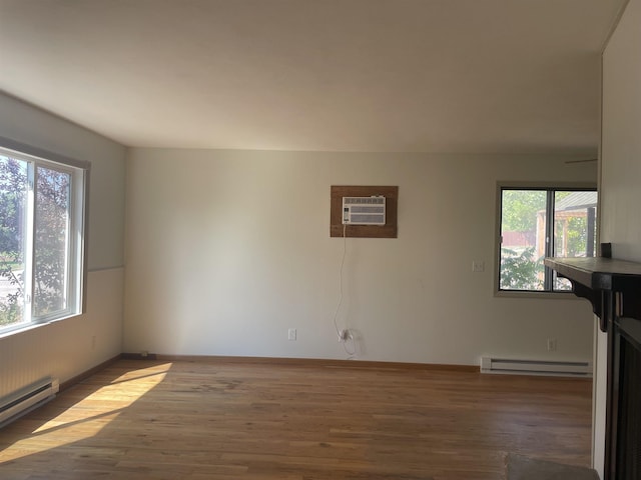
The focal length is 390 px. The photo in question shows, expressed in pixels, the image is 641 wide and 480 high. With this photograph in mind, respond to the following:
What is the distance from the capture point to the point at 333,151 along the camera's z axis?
4.18m

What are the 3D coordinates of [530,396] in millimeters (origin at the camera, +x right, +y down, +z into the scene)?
(1901, 1420, 3508)

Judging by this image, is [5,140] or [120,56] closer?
[120,56]

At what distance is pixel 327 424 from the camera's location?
2883mm

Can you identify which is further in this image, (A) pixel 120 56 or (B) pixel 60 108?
(B) pixel 60 108

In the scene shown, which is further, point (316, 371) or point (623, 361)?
point (316, 371)

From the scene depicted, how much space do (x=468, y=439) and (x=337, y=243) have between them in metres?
2.19

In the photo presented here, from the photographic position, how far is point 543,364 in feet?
13.2

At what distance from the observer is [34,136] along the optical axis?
9.77ft

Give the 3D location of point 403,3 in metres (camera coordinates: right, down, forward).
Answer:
(0.33, -0.94, 1.54)

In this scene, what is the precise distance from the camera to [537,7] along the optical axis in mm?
1549

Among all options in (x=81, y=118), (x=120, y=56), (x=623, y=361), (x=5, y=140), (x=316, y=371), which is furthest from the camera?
(x=316, y=371)

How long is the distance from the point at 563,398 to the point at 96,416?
3.92 m

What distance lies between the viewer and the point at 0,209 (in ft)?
9.05

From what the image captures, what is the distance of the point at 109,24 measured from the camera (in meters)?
1.74

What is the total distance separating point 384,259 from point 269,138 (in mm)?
1732

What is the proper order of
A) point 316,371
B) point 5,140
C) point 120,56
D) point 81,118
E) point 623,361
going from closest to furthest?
point 623,361, point 120,56, point 5,140, point 81,118, point 316,371

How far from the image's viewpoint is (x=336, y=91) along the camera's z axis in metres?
2.46

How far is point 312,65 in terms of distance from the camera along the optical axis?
2107 millimetres

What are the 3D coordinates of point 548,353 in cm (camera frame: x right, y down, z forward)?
(239, 119, 406)

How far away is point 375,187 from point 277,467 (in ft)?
9.18

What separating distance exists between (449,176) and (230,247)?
8.15ft

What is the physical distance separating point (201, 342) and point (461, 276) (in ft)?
9.55
